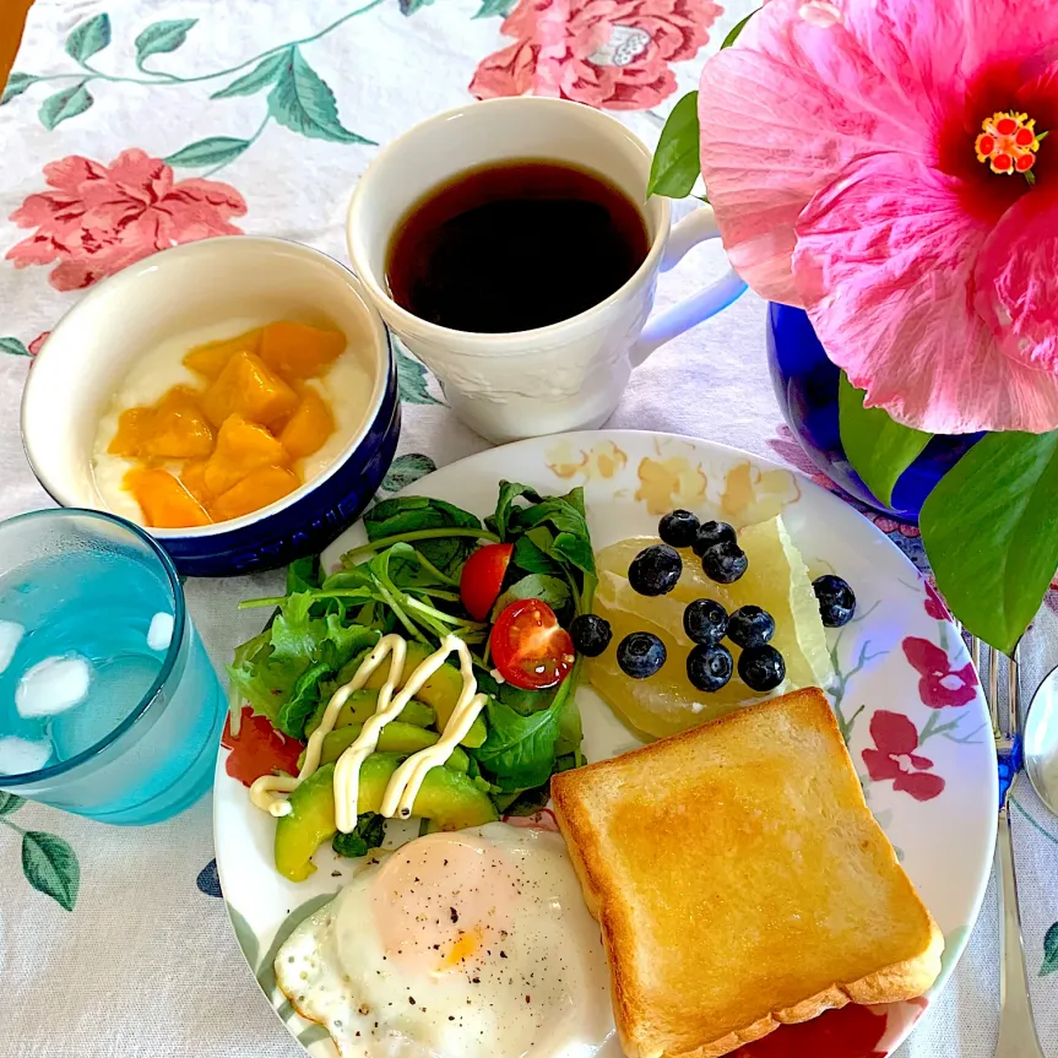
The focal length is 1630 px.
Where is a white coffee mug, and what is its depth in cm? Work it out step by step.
Location: (538, 354)
Opposite edges: (432, 119), (616, 406)
Size in pixels = sqrt((616 - 432)^2 + (406 - 119)^2) = 341 px
True size ≈ 11.3 cm
Depth = focal length * true size / size in pixels = 1630 * 11.3 / 341 = 54.0 cm
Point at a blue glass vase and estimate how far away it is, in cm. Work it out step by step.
Location: (819, 418)
Opposite edges: (768, 332), (922, 504)
Size in pixels = sqrt((922 - 768)^2 + (504 - 332)^2) = 231 px
True size ≈ 7.2 cm
Depth = focal length * true size / size in pixels = 1630 * 7.2 / 231 = 50.8 cm
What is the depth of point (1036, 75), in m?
0.367
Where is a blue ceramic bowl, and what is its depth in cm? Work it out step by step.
Location: (190, 310)
Opposite edges: (36, 362), (400, 417)
Size in pixels = sqrt((400 - 36)^2 + (417 - 362)^2) = 368 px
True size ≈ 12.6 cm
Depth = focal length * true size / size in pixels = 1630 * 12.6 / 368 = 55.8 cm
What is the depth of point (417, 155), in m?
0.543
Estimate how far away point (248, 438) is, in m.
0.546
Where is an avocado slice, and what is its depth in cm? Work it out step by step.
Location: (374, 781)
Opposite edges: (276, 830), (477, 786)
Size in pixels = sqrt((477 - 276)^2 + (830 - 786)^2) = 206 px
True size ≈ 6.6 cm
Depth = focal length * true size / size in pixels = 1630 * 6.6 / 206 = 52.2 cm
